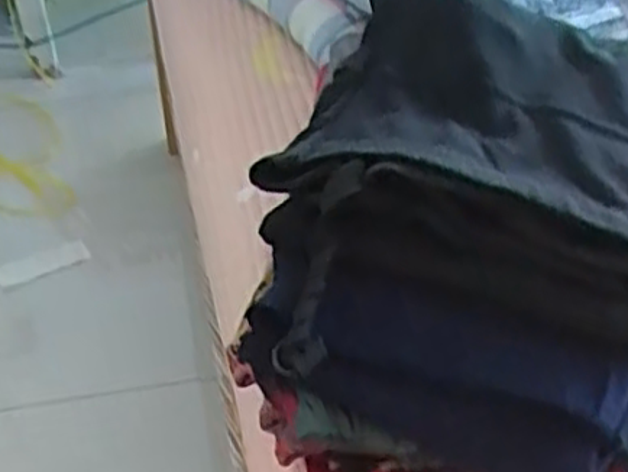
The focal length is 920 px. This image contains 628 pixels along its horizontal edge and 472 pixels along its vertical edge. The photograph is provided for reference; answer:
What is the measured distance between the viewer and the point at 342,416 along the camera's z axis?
0.406 meters

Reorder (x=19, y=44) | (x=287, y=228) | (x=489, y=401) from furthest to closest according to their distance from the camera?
(x=19, y=44), (x=287, y=228), (x=489, y=401)

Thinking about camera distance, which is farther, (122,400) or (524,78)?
(122,400)

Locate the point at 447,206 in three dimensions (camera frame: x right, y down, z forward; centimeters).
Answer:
(6.0, -1.3, 42.3)

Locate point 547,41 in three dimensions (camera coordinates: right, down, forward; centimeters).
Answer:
(13.2, -11.0, 53.8)

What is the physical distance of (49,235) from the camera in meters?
1.452

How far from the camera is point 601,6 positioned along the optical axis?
2.391 ft

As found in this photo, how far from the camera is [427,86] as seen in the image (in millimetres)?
513

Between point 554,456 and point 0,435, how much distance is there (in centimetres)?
92.2

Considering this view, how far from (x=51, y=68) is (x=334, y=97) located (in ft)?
4.452

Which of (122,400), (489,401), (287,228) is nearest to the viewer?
(489,401)

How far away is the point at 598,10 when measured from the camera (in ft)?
2.388

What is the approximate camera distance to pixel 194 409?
3.722ft

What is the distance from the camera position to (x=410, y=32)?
546 millimetres

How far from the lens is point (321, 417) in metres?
0.404

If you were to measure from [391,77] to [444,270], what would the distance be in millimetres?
145

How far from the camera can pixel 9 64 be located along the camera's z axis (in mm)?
1823

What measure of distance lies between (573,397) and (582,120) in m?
0.160

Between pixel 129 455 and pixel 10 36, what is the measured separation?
0.957 meters

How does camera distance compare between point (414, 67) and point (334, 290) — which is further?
point (414, 67)

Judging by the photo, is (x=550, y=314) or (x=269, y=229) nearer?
(x=550, y=314)

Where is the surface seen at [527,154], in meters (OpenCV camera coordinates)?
(0.105, -0.040, 0.461)

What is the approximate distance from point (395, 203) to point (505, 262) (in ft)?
0.185
